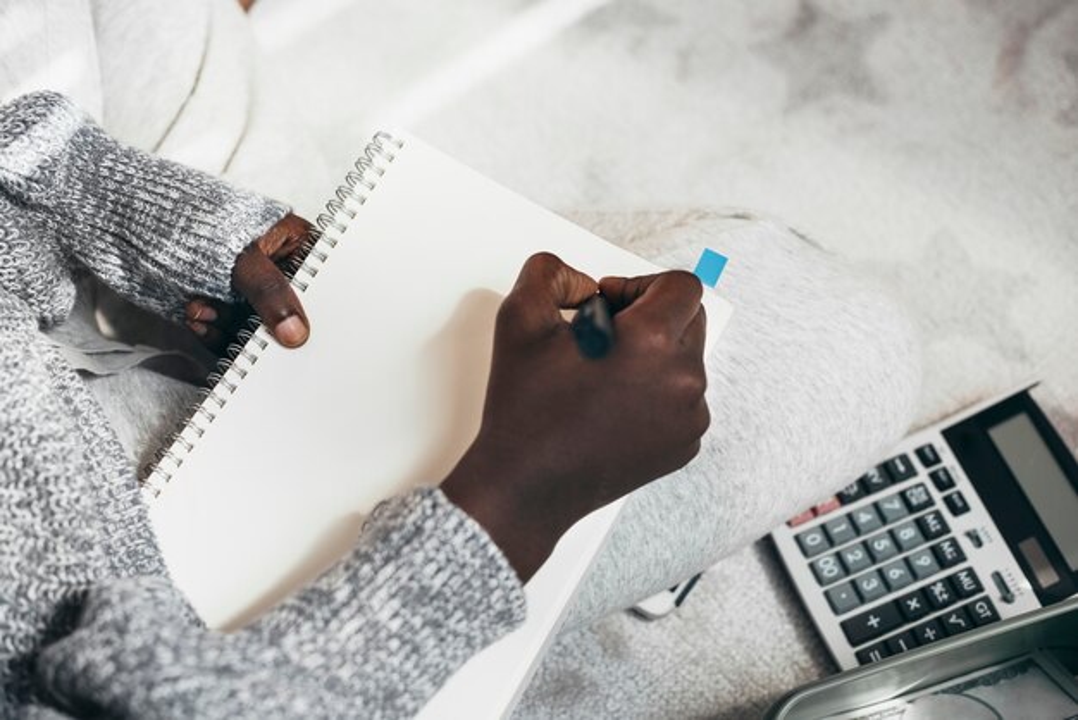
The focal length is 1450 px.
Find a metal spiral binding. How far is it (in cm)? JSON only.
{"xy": [257, 333], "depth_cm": 68.0}
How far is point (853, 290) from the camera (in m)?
0.778
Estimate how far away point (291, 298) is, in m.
0.677
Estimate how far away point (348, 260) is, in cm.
69.6
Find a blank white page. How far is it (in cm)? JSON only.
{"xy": [372, 405], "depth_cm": 67.3}
